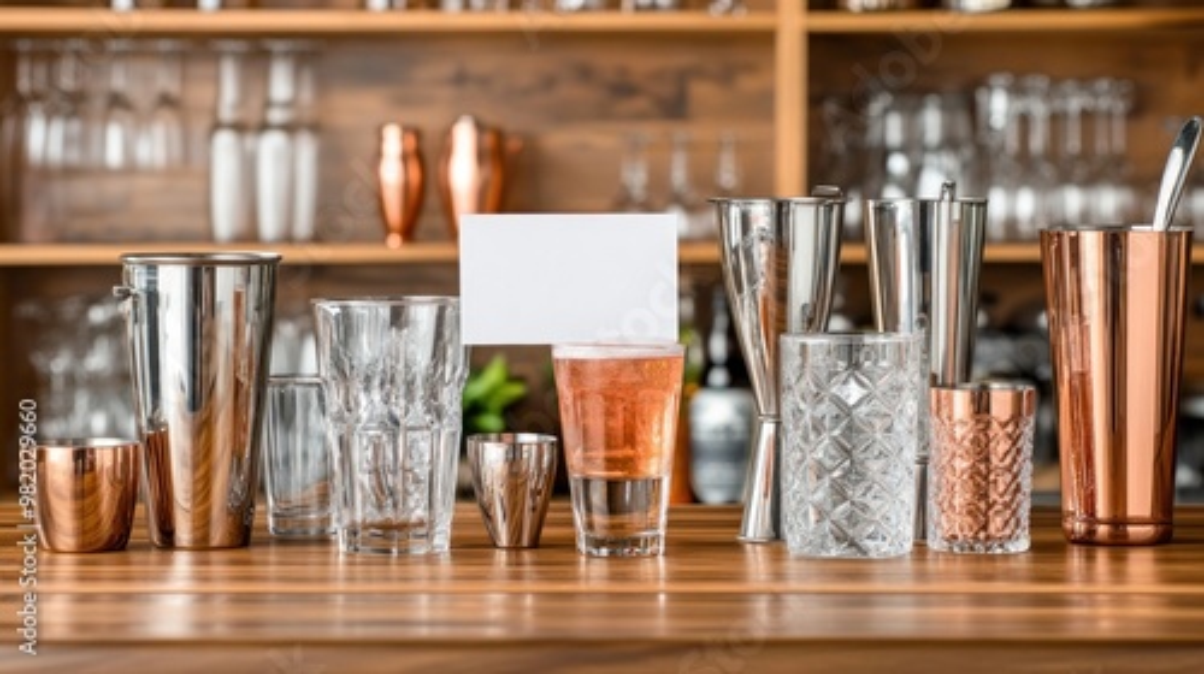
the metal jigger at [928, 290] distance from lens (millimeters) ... 1755
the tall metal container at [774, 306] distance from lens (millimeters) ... 1748
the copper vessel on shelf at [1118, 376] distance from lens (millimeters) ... 1714
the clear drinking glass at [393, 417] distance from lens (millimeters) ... 1675
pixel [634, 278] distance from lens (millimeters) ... 1776
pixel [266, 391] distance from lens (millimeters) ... 1737
